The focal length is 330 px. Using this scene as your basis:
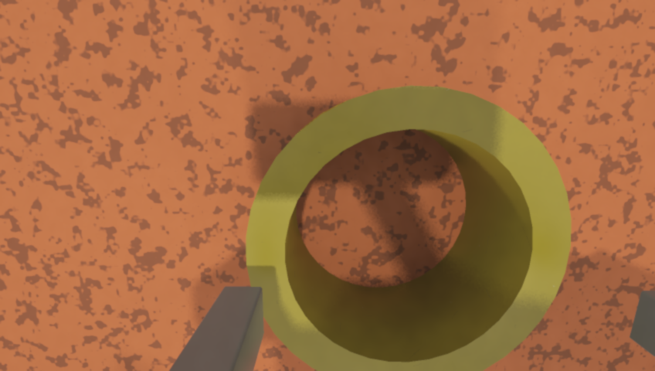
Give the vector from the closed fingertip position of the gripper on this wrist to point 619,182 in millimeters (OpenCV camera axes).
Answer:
(99, -34, 63)

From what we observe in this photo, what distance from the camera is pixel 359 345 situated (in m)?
0.114

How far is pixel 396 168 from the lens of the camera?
14.5 centimetres

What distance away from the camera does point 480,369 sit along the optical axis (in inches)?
4.38

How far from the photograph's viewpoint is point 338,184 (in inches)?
5.74

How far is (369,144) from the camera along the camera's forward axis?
0.467ft

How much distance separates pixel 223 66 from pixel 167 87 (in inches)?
0.97

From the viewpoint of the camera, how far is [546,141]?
144 millimetres

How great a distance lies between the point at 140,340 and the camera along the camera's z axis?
0.526 feet

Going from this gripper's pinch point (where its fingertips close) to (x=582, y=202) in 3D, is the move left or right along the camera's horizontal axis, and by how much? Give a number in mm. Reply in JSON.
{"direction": "right", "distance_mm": 83}

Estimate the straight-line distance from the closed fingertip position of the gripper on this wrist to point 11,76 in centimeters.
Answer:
18.2

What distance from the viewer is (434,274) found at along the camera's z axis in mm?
150

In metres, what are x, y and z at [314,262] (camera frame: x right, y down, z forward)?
(-0.006, 0.035, 0.150)

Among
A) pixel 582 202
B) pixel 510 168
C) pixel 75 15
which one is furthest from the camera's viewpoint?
pixel 582 202

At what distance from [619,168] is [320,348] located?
0.149m

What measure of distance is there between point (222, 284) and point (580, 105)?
17.5 cm

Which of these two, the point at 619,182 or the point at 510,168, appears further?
the point at 619,182

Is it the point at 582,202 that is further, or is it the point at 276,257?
the point at 582,202

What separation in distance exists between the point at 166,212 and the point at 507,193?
13.6 centimetres

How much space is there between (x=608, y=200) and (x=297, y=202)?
140 mm

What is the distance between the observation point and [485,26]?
13.3 cm

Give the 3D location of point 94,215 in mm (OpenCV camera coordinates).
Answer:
(-102, 13, 146)

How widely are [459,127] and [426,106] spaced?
0.011 meters

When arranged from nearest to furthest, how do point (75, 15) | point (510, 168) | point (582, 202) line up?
1. point (510, 168)
2. point (75, 15)
3. point (582, 202)

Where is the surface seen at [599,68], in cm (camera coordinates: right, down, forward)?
(11.2, -4.8, 13.8)
